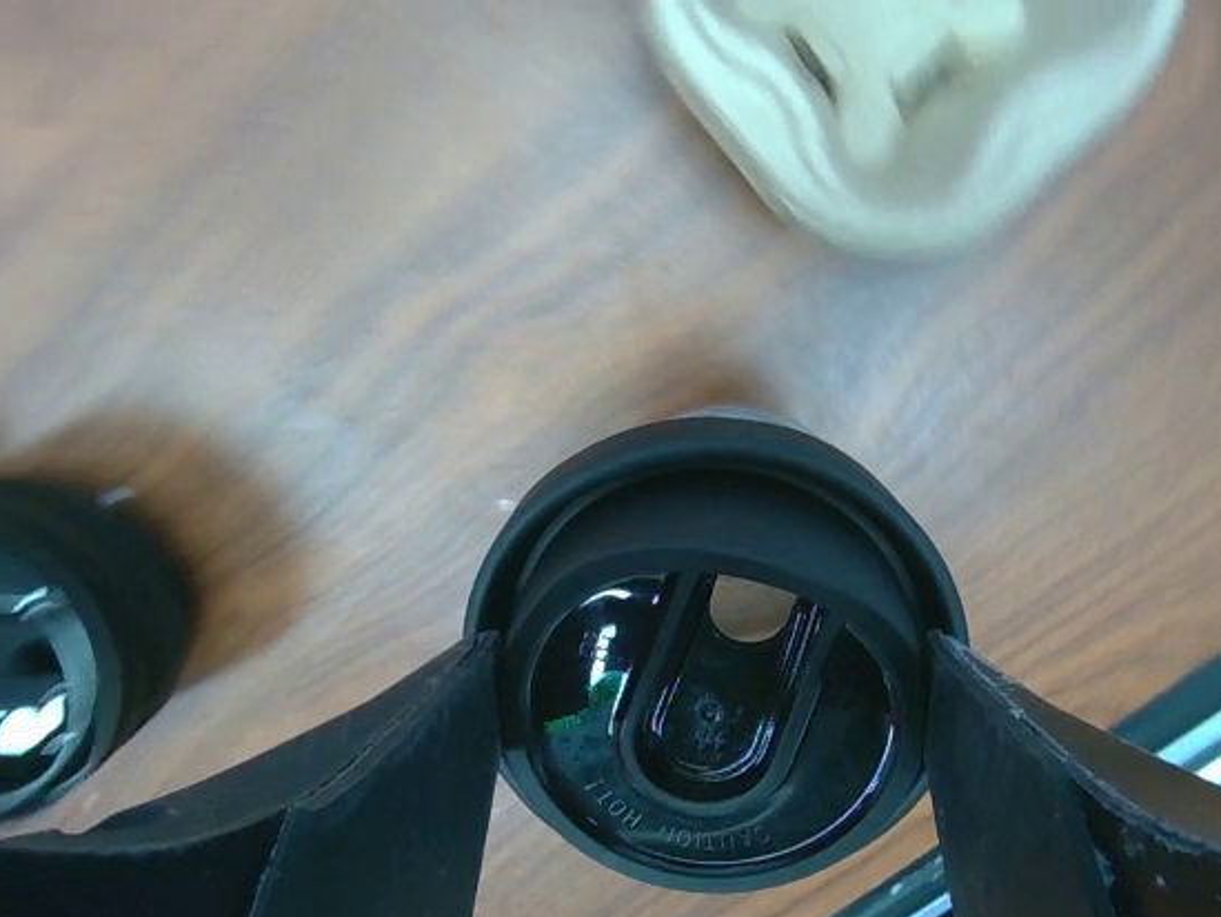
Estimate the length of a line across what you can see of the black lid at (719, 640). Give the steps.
Physical size ≈ 8.4 cm
Endpoints: (664, 422), (781, 883)
Size in the image = √((781 - 664)² + (883 - 422)²) = 476 px
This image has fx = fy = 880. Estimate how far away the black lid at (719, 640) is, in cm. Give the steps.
Depth = focal length · physical size / size in the image = 880 · 8.4 / 476 = 15.5 cm
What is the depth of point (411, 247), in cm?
25.6
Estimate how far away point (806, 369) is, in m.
0.274
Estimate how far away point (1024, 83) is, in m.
0.196
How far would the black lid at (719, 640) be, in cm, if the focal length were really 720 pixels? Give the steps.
Depth = focal length · physical size / size in the image = 720 · 8.4 / 476 = 12.7 cm
